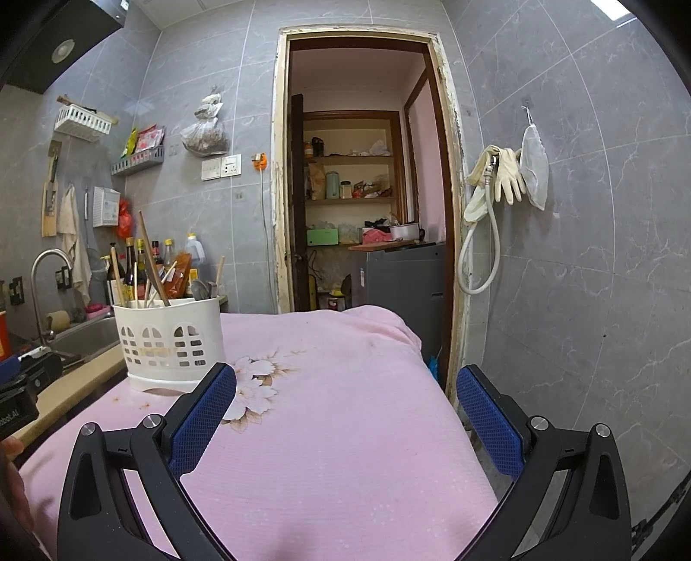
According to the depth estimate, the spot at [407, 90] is 66.7 inches from the camera.
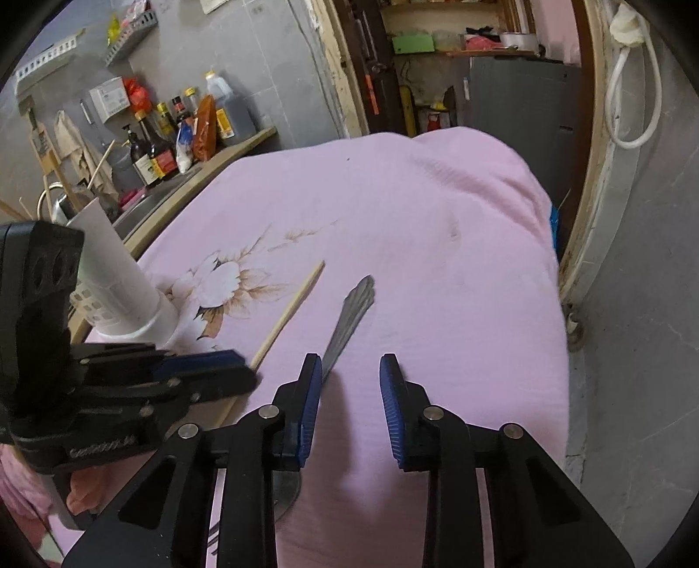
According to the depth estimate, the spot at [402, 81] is 54.8 inches from the camera.
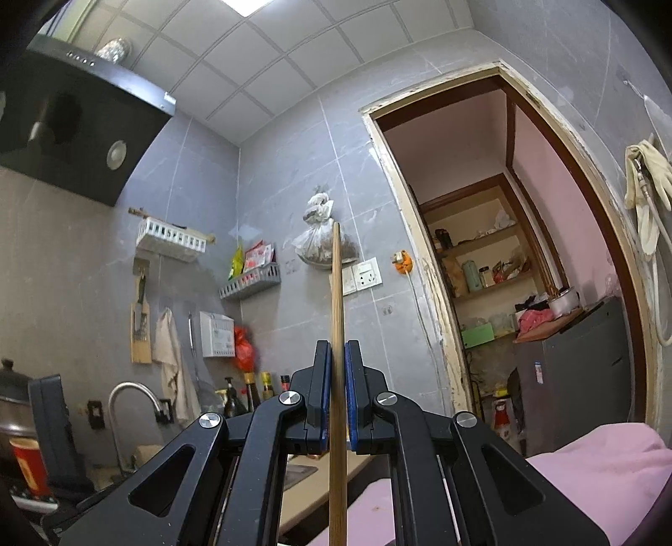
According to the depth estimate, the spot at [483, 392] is 60.6 inches from the camera.
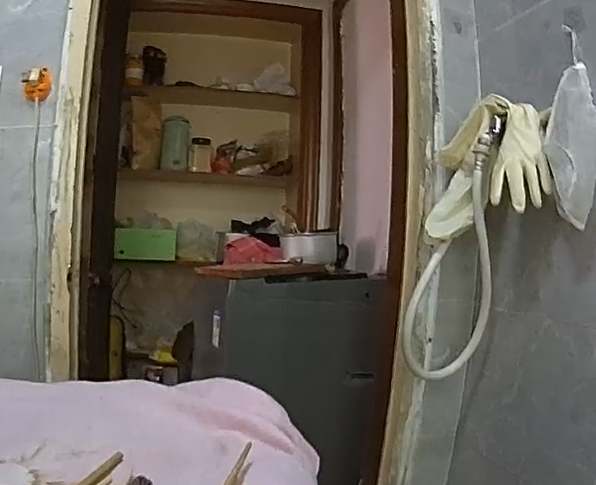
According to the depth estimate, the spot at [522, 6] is 36.9 inches from the camera.
